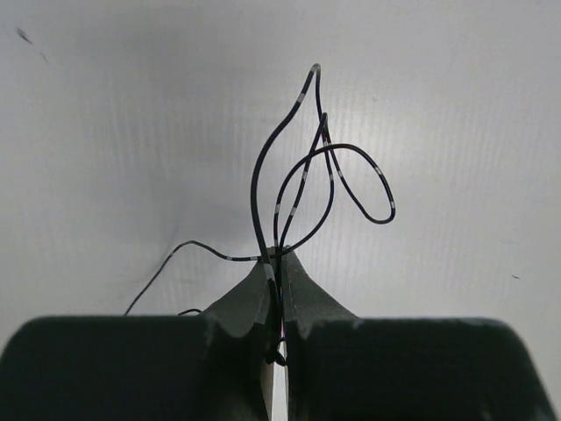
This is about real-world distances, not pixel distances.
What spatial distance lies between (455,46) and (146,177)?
6.62 inches

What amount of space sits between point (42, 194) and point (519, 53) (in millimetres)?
252

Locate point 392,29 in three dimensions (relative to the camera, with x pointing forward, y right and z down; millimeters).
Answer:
(160, 59, -92)

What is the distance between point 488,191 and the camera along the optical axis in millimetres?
188

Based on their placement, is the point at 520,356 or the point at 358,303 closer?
the point at 520,356

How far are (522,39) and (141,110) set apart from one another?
19.3 centimetres

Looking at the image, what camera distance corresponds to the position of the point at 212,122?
16.8cm

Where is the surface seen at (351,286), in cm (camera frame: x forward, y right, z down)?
(20.0, 4.7, 3.9)

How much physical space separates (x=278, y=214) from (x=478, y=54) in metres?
0.130

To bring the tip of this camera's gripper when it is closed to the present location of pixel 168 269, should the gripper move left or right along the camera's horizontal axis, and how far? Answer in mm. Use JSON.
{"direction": "left", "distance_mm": 55}

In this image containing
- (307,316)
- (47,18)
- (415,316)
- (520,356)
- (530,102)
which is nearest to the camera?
(520,356)

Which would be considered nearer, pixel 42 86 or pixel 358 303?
pixel 42 86

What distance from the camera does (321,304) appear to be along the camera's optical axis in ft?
0.277

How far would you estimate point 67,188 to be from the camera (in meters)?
0.172

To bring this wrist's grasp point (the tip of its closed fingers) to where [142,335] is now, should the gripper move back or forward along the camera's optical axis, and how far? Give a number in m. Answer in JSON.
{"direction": "back", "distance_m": 0.117}

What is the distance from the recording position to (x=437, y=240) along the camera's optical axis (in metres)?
0.195

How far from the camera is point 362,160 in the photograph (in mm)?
178

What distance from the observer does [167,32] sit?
0.154 meters

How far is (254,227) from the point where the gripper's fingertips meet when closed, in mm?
31

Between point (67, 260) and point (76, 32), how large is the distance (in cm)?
11.3

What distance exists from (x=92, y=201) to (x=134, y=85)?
6.2 centimetres

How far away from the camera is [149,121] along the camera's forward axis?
0.165 m

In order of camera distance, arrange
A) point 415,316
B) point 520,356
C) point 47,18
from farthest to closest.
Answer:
1. point 415,316
2. point 47,18
3. point 520,356

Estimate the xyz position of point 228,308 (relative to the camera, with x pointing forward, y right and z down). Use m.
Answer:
(0.083, -0.010, 0.021)

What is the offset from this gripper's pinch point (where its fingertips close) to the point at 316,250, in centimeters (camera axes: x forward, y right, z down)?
(4.2, 2.7, 0.0)

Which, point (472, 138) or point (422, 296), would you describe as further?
point (422, 296)

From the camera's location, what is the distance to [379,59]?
164 millimetres
